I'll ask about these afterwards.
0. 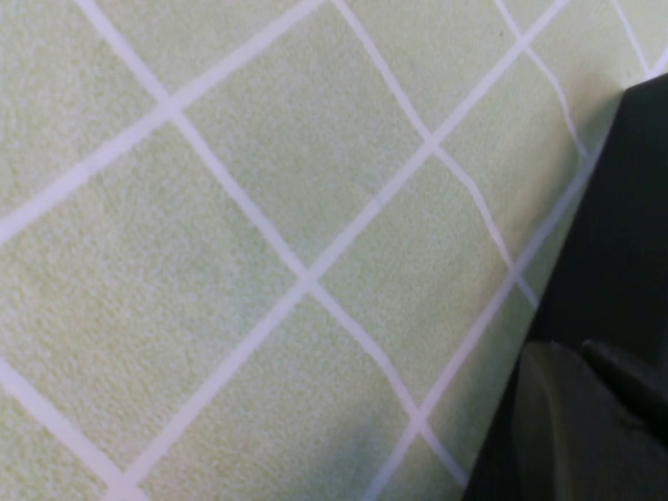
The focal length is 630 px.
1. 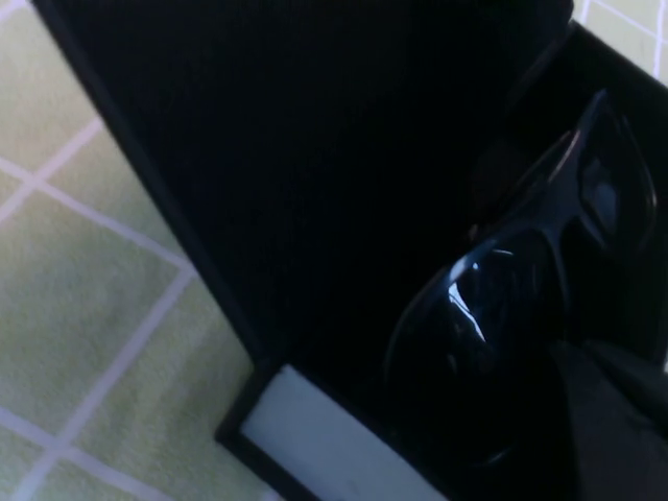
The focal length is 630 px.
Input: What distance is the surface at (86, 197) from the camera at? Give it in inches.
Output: About 5.7 in
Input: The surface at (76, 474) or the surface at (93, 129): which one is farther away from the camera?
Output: The surface at (93, 129)
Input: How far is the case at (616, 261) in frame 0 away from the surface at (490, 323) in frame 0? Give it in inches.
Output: About 1.4 in
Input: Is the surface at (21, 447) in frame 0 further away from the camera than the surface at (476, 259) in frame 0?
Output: Nope
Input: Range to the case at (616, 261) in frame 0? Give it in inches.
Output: About 6.1 in
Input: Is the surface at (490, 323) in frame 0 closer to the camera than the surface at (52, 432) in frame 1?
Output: Nope
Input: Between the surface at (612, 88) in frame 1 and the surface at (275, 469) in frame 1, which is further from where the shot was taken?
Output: The surface at (612, 88) in frame 1
